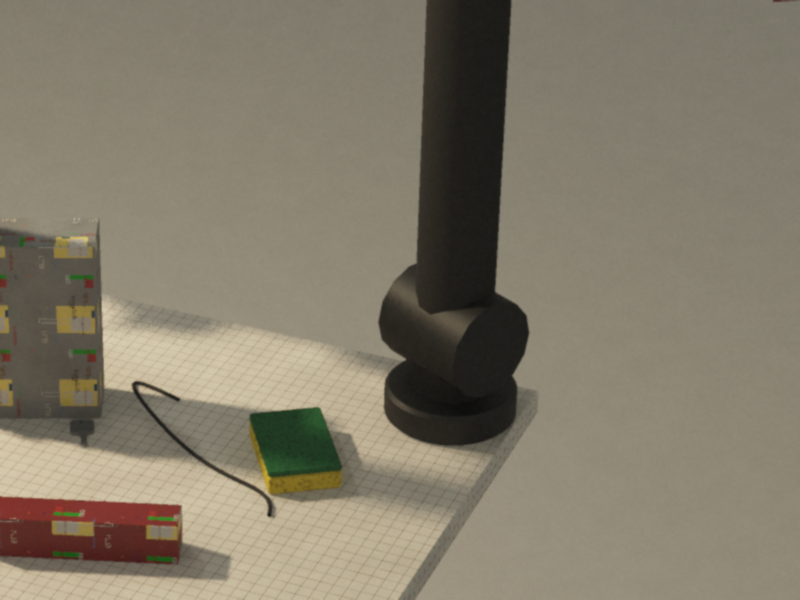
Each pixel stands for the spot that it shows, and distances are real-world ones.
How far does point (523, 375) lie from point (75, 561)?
2.135 meters

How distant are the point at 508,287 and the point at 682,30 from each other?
1.271m

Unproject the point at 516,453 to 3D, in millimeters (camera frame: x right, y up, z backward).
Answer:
(192, -253, -4346)

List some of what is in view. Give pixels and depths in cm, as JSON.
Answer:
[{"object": "key", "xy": [82, 430], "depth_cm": 269.1}]

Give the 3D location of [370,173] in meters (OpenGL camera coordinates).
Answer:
(-0.059, 0.251, -5.222)

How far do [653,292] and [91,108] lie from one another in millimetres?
1319

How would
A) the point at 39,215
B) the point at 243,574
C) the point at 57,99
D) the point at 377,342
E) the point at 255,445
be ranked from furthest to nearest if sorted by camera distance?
the point at 57,99 > the point at 39,215 > the point at 377,342 > the point at 255,445 > the point at 243,574

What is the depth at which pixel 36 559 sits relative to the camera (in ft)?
8.196

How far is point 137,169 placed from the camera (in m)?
5.210

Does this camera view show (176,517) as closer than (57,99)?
Yes

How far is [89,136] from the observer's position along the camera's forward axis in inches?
209.93

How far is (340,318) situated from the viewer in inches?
185.76

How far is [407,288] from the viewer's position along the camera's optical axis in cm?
268.3

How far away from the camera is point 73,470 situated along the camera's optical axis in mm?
2633

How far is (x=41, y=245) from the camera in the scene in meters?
2.618

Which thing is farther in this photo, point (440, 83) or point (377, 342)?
point (377, 342)

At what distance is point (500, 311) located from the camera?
8.685ft

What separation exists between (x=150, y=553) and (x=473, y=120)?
1.696ft
